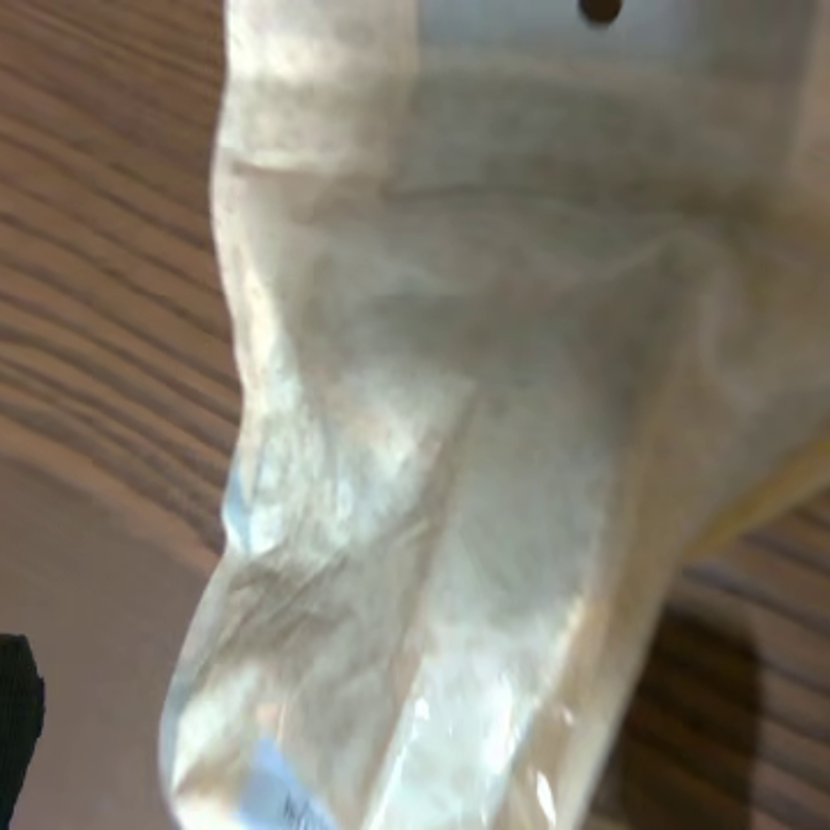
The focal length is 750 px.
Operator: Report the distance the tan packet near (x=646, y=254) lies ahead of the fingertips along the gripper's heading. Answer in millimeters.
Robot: ~79 mm.
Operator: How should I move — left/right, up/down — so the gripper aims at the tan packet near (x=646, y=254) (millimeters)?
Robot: Right by 52 mm / up by 35 mm.
